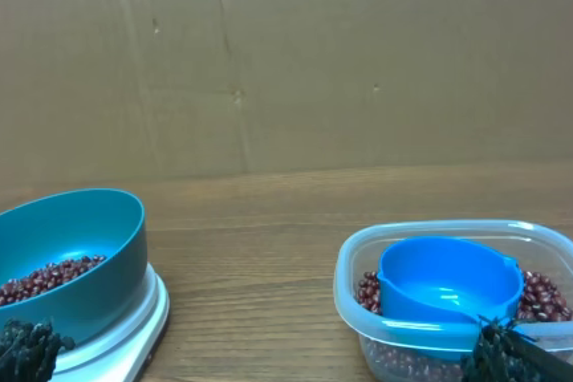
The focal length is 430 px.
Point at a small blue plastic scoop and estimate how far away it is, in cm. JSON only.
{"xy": [450, 280], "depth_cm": 31.4}
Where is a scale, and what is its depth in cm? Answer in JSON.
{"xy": [100, 368], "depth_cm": 31.2}
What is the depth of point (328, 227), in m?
0.486
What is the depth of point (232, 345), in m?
0.344
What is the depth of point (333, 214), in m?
0.512
